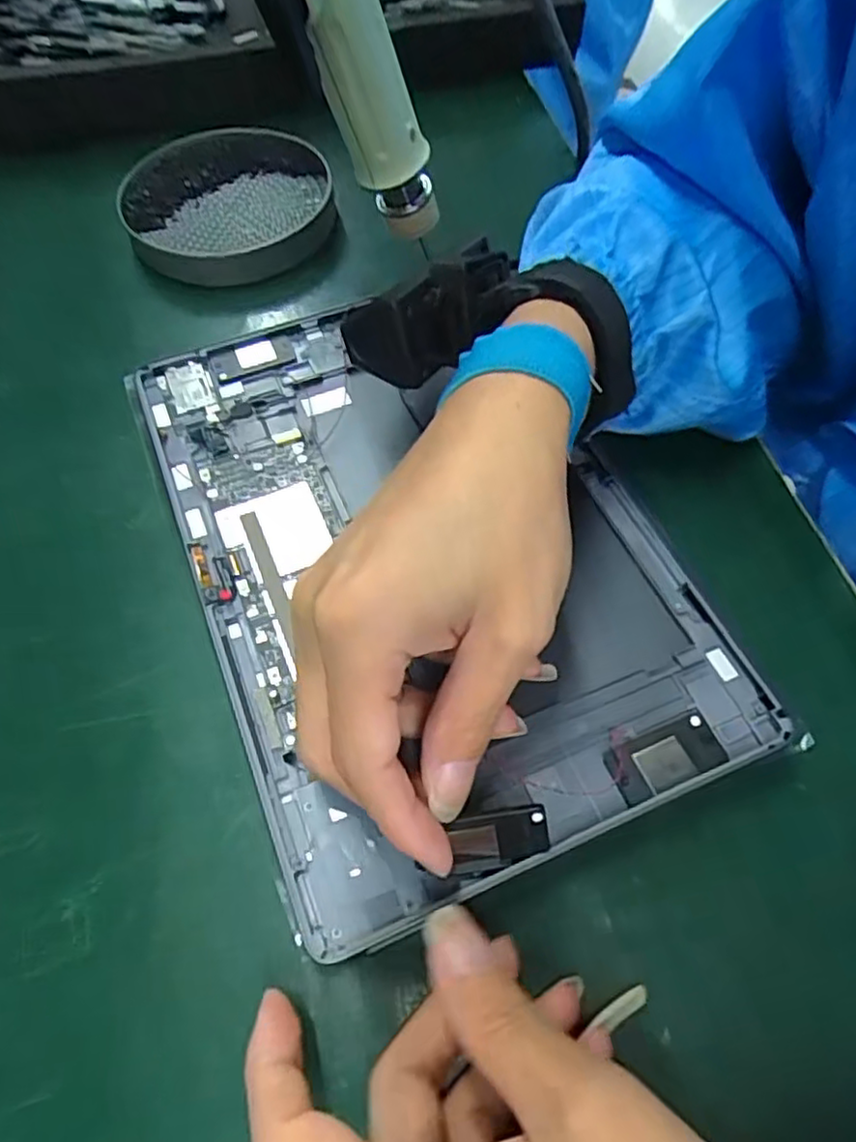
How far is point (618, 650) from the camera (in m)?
0.260
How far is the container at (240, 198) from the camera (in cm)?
38.3
